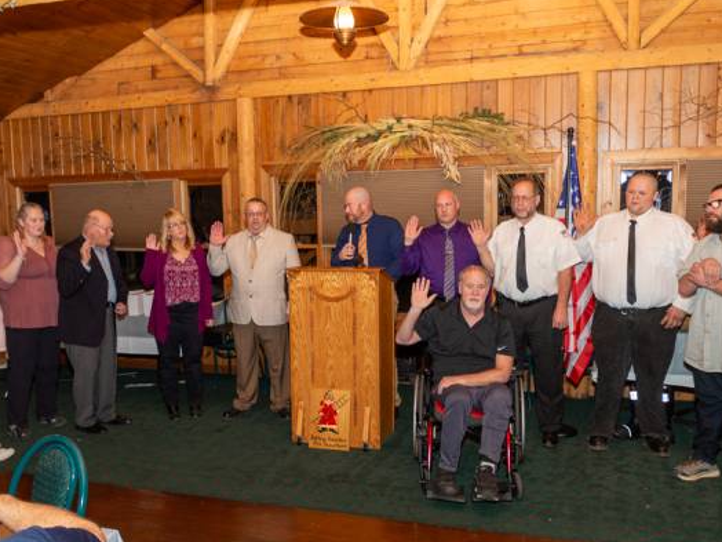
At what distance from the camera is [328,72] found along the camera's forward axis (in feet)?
22.2

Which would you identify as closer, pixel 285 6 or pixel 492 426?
pixel 492 426

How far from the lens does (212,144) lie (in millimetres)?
7177

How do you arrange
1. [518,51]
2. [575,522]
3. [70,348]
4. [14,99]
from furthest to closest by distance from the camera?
[14,99] → [518,51] → [70,348] → [575,522]

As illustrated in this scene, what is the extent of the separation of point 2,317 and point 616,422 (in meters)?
4.24

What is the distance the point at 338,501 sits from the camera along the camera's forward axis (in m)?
3.89

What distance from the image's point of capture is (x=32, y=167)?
7953 mm

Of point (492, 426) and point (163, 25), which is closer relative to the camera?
point (492, 426)

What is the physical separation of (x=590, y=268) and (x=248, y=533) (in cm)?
327

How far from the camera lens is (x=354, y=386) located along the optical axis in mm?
4700

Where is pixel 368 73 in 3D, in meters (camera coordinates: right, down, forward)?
(0.07, -1.79, 6.62)

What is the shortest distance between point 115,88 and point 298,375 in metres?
4.34

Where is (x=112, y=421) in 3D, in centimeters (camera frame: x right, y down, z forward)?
(-191, 115, 545)

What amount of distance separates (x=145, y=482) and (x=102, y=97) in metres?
4.75

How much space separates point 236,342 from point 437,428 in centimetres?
203

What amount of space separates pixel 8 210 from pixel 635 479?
713cm

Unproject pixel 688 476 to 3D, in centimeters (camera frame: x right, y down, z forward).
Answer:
(188, 118, 412)

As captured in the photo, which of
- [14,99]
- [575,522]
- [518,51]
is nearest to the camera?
[575,522]

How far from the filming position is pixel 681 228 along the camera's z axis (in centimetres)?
455

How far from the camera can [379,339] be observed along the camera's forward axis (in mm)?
4642

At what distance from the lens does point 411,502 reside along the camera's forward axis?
385 centimetres

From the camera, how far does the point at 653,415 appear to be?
182 inches

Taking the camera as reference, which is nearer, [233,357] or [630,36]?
[630,36]
